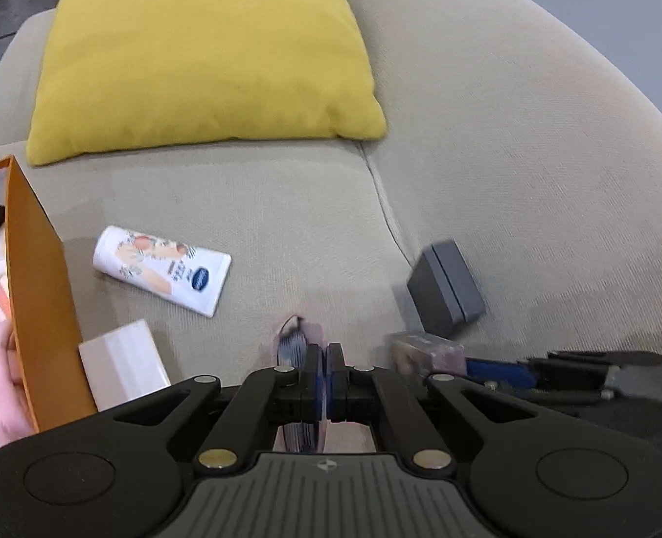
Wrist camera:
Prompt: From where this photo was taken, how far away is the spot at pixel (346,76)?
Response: ~389 mm

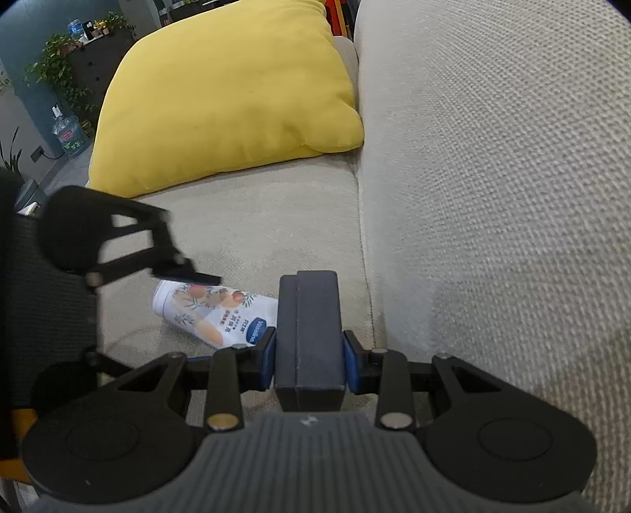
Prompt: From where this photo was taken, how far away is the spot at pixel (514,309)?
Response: ~78 mm

